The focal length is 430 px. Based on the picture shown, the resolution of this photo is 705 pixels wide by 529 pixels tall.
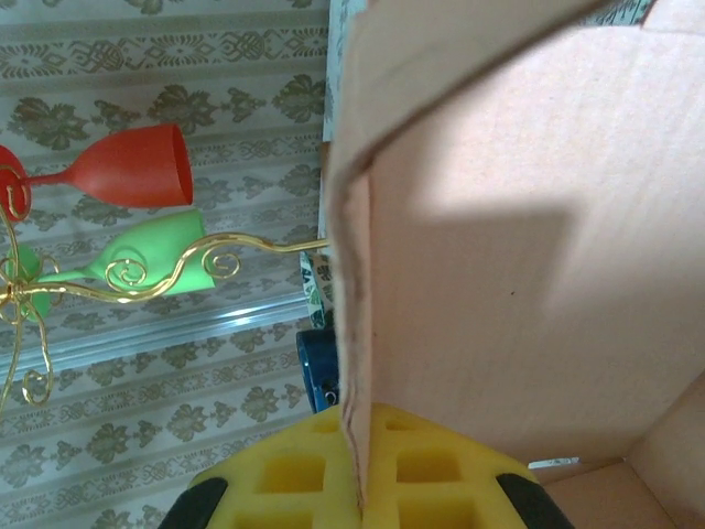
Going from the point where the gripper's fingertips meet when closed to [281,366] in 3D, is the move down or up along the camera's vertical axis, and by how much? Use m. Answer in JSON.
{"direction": "down", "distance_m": 0.170}

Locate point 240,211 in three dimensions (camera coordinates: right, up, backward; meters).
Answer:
(-0.172, 0.079, -0.644)

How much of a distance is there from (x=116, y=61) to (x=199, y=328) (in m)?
0.565

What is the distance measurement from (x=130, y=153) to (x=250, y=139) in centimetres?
16.3

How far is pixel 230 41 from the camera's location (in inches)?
16.68

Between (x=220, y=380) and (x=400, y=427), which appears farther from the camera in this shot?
(x=220, y=380)

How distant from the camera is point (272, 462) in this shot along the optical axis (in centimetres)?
6.9

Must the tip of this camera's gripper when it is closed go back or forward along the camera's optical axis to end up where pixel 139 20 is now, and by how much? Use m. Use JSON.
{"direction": "forward", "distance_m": 0.291}

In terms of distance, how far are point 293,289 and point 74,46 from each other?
1.906 feet

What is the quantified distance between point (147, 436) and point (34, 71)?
24.58 inches

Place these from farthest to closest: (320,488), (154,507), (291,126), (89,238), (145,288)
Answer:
(154,507) → (89,238) → (291,126) → (145,288) → (320,488)

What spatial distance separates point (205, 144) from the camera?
1.713 ft

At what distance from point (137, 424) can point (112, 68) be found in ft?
2.061

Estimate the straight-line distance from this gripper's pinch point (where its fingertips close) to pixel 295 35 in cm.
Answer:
44.1

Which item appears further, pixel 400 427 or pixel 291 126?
pixel 291 126

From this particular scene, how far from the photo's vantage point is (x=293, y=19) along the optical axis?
422 mm

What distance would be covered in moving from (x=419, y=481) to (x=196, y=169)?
54.8 cm

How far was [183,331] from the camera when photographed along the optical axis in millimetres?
855

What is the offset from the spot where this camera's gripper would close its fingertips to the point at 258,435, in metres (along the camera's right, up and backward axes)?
(-0.181, -0.282, -0.699)

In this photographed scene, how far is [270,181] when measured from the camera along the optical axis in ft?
1.997

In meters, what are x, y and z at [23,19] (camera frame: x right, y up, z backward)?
(-0.279, 0.206, -0.358)

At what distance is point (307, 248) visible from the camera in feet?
1.373

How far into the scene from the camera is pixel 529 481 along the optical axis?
61 mm

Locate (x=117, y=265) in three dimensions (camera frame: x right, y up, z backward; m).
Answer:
(-0.219, -0.001, -0.392)

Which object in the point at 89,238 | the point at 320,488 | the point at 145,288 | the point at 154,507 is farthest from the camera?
the point at 154,507

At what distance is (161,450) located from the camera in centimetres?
76.2

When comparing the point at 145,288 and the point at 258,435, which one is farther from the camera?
the point at 258,435
